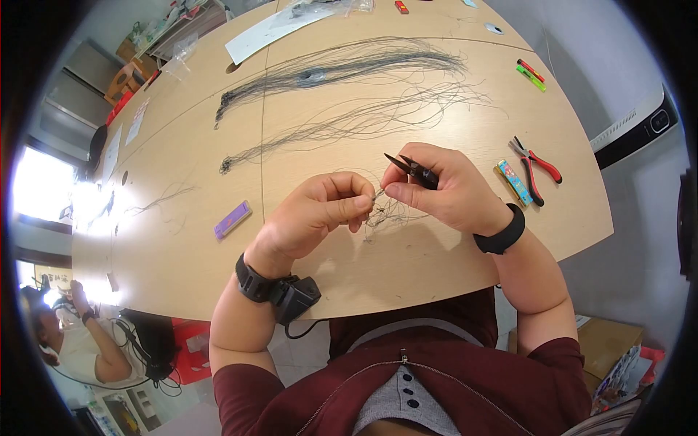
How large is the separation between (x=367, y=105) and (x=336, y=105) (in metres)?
0.050

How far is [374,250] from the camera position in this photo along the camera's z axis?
0.291 metres

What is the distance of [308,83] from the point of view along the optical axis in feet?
1.111

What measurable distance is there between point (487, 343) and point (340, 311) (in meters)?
0.366

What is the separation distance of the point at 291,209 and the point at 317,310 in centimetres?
15.9

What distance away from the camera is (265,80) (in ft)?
1.158

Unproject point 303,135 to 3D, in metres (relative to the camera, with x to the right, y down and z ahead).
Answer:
(-0.082, -0.140, 0.323)

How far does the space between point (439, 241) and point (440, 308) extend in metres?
0.181

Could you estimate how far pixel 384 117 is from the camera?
12.44 inches

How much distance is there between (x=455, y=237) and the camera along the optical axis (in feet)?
0.929

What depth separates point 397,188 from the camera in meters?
0.190

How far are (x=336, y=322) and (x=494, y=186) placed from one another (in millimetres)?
433

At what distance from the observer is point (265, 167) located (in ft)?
1.057

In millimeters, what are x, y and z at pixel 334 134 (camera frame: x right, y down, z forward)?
(-31, -137, 320)

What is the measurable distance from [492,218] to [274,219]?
200 millimetres

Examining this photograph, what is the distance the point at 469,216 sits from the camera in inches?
6.86

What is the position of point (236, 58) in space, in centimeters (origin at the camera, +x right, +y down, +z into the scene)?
(-29.9, -41.8, 38.3)

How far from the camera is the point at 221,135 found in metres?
0.347
